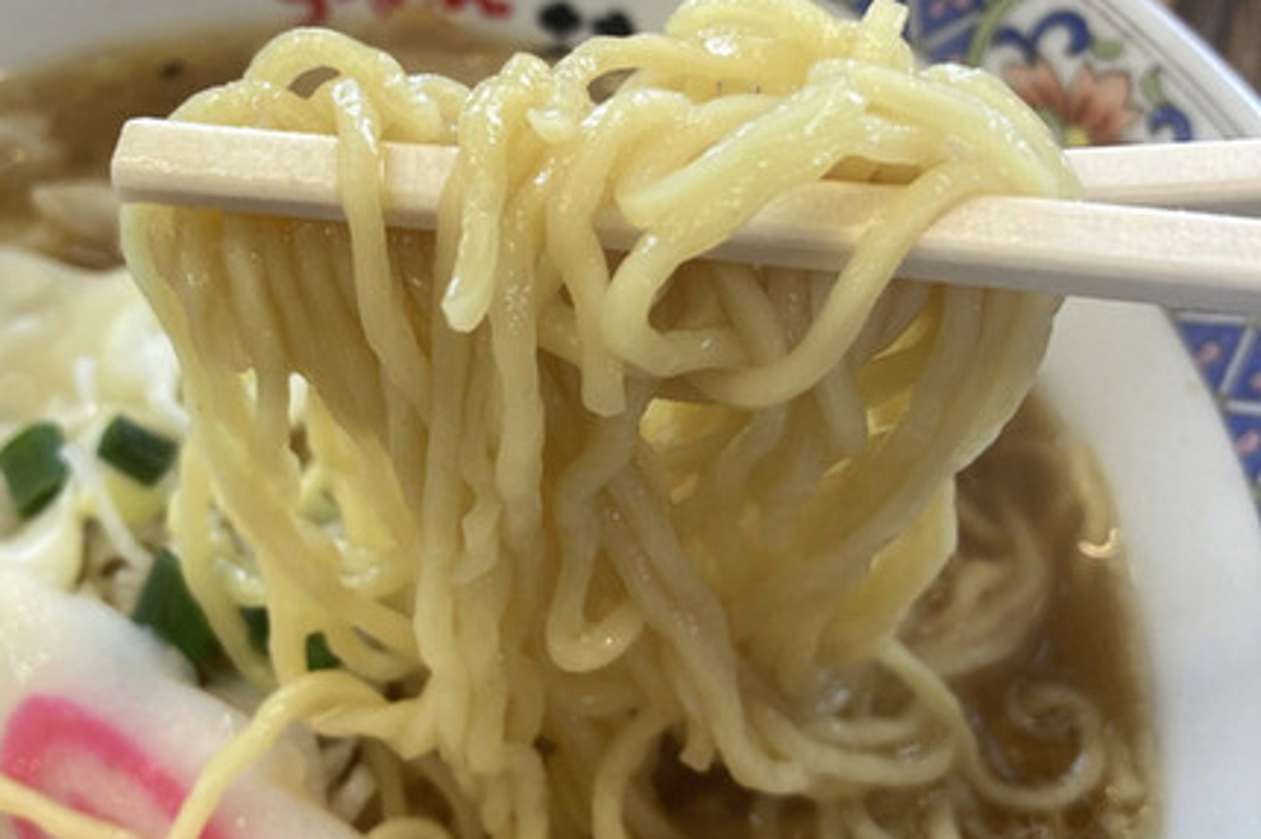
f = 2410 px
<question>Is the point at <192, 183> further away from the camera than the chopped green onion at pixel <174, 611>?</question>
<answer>No</answer>
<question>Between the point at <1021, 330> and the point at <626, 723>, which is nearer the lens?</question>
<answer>The point at <1021, 330></answer>
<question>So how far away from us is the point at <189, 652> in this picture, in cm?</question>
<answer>21.4 cm</answer>
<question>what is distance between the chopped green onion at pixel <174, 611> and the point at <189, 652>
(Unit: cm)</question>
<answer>0.4 cm</answer>
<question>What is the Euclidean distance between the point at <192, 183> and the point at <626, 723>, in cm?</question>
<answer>6.5 cm</answer>
